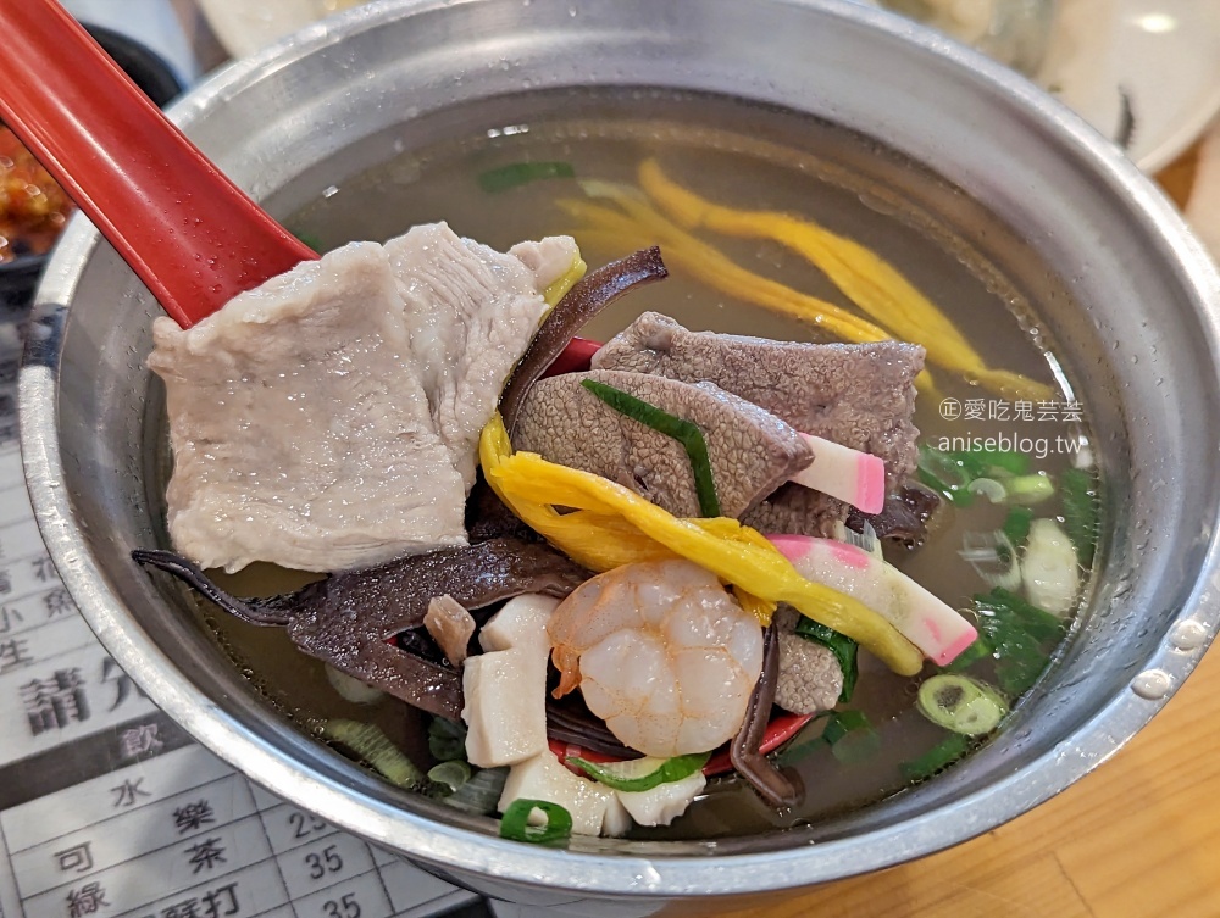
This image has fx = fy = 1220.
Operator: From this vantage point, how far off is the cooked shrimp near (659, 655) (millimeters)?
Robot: It's roughly 172 millimeters from the lens.
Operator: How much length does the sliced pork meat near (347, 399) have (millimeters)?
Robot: It's about 77 millimeters long.
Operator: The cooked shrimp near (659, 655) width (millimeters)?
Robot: Around 27 millimeters, I'd say.
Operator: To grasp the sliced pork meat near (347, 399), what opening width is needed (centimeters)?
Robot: Roughly 5 centimeters.
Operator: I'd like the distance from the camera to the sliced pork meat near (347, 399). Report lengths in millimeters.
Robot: The camera is 193 millimeters from the sliced pork meat near (347, 399).
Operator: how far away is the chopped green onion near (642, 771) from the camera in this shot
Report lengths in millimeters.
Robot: 175 millimeters.
